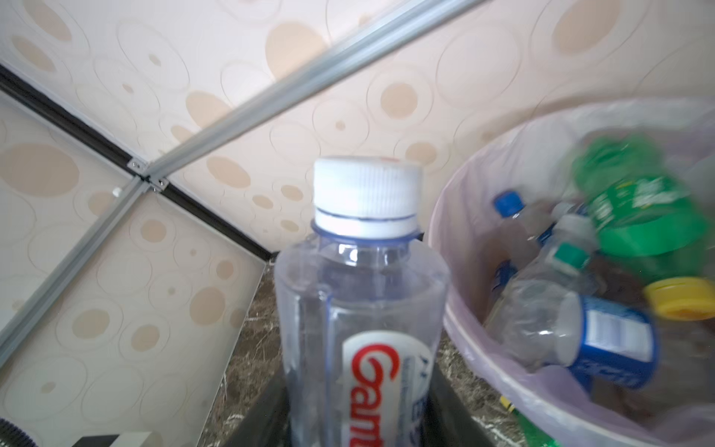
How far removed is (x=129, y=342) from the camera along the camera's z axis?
0.594m

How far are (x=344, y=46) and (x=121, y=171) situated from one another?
65.2 cm

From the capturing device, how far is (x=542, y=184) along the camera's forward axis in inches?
12.59

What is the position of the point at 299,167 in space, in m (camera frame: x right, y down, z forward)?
(-0.127, -0.113, 0.558)

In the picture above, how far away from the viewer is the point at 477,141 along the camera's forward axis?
0.427 meters

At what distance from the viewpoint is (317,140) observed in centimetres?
48.8

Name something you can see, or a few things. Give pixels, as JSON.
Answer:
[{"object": "clear white-capped bottle", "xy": [359, 309]}]

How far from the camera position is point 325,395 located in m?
0.061

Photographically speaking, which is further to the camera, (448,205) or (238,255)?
(238,255)

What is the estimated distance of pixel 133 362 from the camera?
59.6cm

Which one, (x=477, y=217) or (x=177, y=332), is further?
(x=177, y=332)

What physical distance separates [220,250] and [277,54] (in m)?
0.636

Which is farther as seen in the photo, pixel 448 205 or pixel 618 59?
pixel 618 59

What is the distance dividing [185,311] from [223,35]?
2.169 feet

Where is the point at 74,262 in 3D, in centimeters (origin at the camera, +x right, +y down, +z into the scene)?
(-59.8, 8.0, 52.9)

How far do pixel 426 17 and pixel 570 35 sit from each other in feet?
0.564

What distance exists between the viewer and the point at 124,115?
521mm

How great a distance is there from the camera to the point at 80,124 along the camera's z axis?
0.553m
